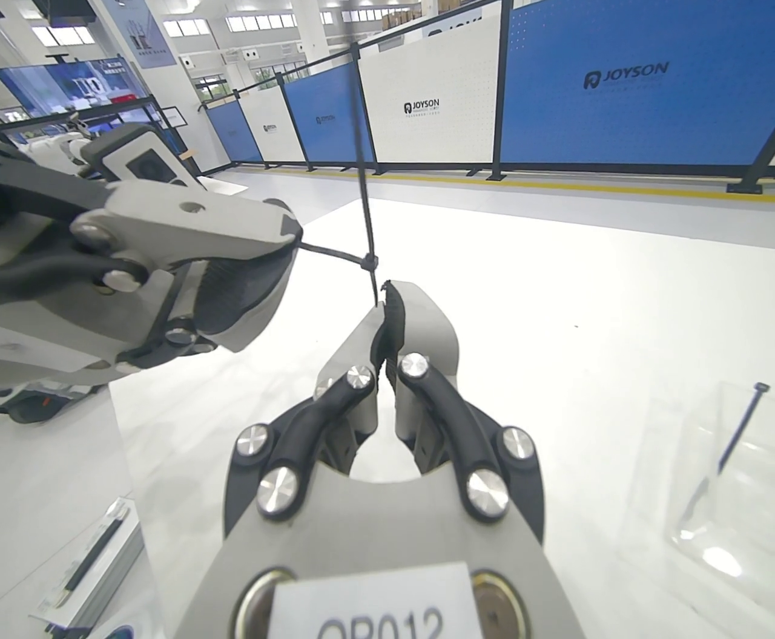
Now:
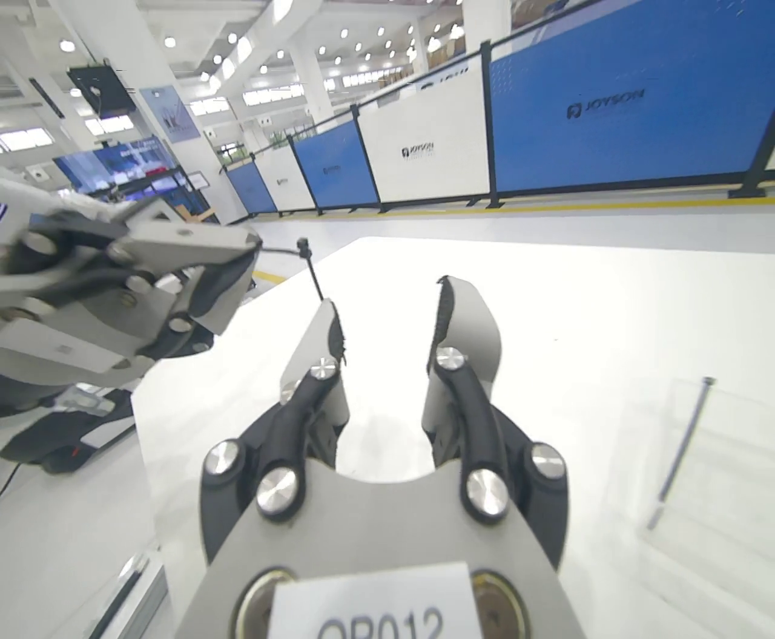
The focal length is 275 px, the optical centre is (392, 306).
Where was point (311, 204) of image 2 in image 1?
[301, 158]
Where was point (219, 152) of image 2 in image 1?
[198, 86]
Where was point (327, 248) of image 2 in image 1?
[318, 209]
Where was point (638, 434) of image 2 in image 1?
[664, 434]
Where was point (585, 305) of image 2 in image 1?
[607, 292]
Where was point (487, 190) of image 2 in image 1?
[489, 159]
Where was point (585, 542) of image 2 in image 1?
[611, 545]
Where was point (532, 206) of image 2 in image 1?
[534, 182]
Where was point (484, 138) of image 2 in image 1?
[493, 100]
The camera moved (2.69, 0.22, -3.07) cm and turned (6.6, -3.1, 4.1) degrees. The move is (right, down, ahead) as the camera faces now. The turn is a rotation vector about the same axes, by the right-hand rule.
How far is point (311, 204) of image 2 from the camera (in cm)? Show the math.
In image 1: (301, 158)
Lens distortion: small
Corrected for the turn = (301, 158) rotated by (-6.6, 3.1, -4.1) degrees = (313, 204)
Disparity in x = 313 - 311 = 2 px, too small to triangulate
Depth by eye: about 396.0 cm
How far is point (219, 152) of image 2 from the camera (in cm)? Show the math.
In image 1: (198, 86)
Lens distortion: small
Corrected for the turn = (198, 86) rotated by (-6.6, 3.1, -4.1) degrees = (220, 152)
Disparity in x = 220 - 219 = 1 px, too small to triangulate
Depth by eye: about 455.9 cm
